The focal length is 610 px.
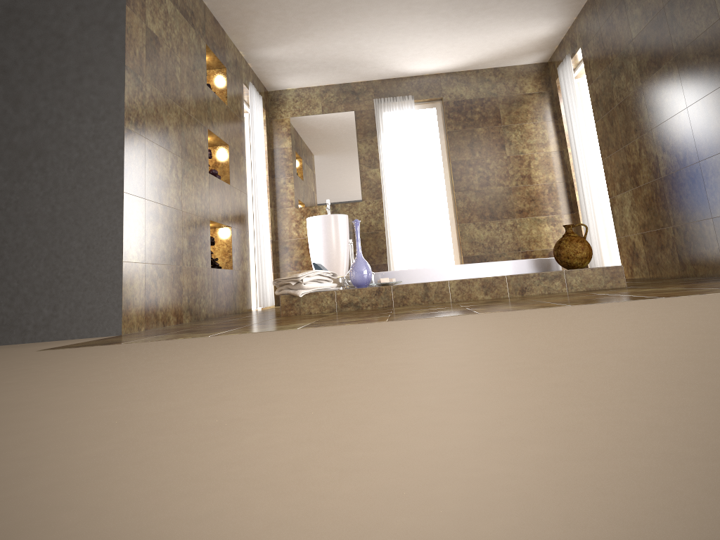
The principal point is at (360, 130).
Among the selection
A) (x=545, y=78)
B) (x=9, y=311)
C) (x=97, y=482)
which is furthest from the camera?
(x=545, y=78)

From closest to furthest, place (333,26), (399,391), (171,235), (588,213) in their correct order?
(399,391) → (171,235) → (333,26) → (588,213)

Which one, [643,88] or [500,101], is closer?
[643,88]

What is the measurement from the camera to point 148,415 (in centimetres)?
76

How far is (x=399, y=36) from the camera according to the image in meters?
6.05

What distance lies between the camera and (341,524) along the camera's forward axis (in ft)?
1.16

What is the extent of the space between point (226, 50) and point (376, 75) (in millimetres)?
2090

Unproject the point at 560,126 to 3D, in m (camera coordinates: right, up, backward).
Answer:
(2.27, 0.04, -6.88)

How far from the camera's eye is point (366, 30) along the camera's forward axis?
5.83m

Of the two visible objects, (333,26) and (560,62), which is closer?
(333,26)

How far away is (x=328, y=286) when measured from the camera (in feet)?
12.0

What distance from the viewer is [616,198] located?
5363mm

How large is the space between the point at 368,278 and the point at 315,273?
0.32 m

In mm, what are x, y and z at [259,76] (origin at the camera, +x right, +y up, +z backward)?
(-1125, 598, -6820)

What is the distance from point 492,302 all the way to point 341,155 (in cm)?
419

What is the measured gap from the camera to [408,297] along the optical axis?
3540 millimetres

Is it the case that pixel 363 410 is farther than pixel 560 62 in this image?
No

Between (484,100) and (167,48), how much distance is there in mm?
4104

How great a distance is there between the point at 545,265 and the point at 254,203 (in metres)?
2.98

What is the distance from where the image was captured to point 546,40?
6482mm

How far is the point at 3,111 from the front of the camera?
11.0ft

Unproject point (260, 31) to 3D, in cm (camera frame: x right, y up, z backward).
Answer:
(-92, 92, -564)

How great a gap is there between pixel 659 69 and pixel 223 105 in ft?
11.3
